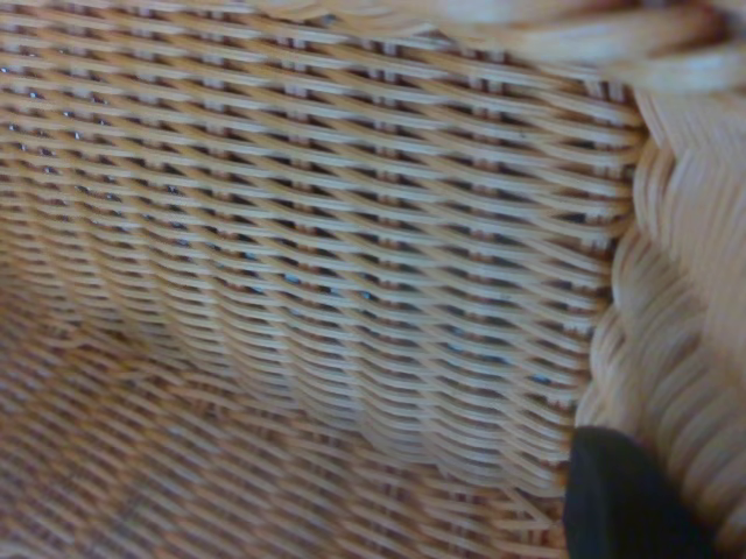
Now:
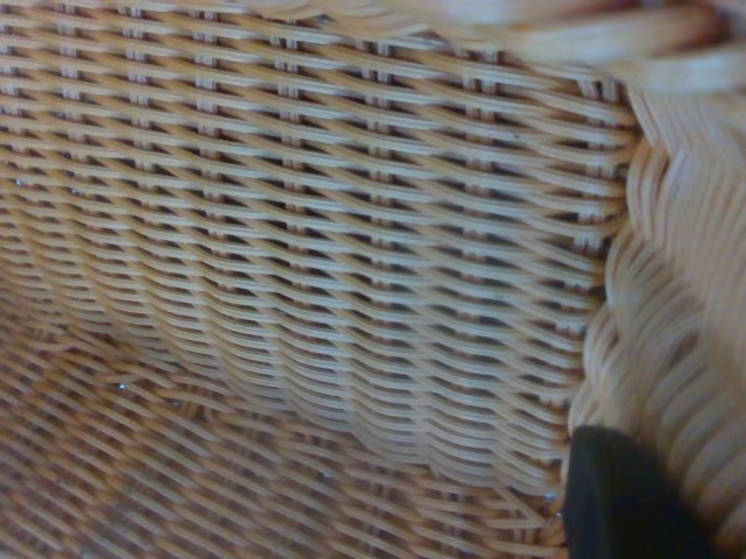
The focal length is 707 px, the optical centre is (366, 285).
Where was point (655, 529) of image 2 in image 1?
on the gripper
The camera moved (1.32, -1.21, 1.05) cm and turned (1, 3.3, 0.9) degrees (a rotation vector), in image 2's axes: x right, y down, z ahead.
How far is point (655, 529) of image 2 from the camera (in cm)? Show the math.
In image 1: it moves with the camera, so can't triangulate
Depth ≈ 9.0 cm
